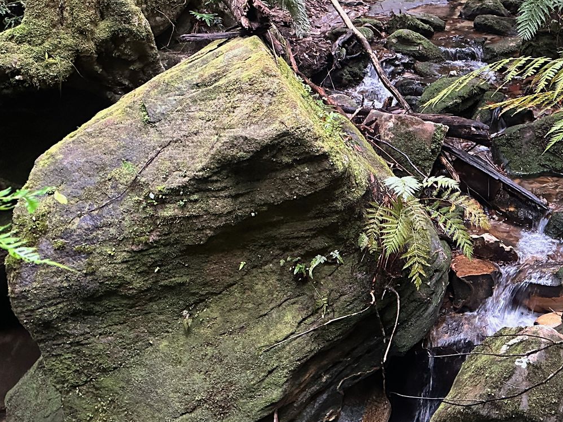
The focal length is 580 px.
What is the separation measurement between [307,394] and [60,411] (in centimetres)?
159

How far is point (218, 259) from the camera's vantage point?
3.62 m

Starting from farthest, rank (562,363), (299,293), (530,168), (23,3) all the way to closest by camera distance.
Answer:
(530,168) → (23,3) → (299,293) → (562,363)

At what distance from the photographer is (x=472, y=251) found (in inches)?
163

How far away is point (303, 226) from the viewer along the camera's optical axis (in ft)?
12.1

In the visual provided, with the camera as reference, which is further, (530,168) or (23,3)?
(530,168)

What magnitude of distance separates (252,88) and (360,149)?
1.22m

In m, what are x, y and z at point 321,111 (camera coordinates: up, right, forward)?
(0.72, 0.30, 4.11)

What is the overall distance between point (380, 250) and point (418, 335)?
83 centimetres

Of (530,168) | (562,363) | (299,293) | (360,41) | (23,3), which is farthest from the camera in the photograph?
(360,41)

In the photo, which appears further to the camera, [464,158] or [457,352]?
[464,158]

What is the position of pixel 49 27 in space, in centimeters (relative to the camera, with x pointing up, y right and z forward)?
(137, -169, 443)

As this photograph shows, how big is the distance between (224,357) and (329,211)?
106 centimetres

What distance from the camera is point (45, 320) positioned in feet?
11.3

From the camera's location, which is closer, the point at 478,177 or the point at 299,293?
the point at 299,293

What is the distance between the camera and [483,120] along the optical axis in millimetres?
6318

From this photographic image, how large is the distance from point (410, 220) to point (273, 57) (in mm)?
1539

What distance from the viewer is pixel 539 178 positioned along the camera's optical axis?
5.63 meters

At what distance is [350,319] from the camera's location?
371 centimetres

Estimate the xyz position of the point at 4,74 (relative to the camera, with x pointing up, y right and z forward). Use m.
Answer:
(0.99, -1.95, 4.35)

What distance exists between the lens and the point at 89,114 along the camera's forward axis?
4982mm

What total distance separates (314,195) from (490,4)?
23.9 feet

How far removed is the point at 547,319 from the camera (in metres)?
4.03
